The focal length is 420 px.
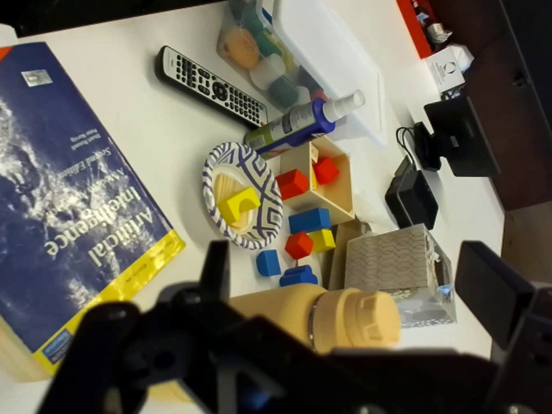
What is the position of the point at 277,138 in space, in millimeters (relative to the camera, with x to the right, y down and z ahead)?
(2, -101, 623)

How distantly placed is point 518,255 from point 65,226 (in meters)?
2.590

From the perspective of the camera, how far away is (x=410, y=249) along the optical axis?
644 mm

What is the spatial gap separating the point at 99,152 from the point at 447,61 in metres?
1.764

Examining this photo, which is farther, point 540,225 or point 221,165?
point 540,225

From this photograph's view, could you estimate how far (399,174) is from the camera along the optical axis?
3.875 feet

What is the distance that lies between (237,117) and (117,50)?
0.205m

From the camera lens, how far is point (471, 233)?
1.631 metres

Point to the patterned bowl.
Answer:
(267,222)

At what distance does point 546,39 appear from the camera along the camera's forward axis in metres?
1.692

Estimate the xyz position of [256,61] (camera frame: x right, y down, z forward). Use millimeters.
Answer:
(-32, -241, 697)

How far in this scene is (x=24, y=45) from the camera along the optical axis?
371mm

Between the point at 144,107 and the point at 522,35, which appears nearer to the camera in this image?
the point at 144,107

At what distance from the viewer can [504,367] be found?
82mm

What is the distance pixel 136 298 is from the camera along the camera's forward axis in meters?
0.432

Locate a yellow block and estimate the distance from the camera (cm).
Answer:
(238, 205), 56.3 cm

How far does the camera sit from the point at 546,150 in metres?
1.962

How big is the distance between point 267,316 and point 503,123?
2.026 m

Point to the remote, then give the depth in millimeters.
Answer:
(216, 89), 614 millimeters

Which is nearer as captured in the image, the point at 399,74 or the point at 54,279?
the point at 54,279
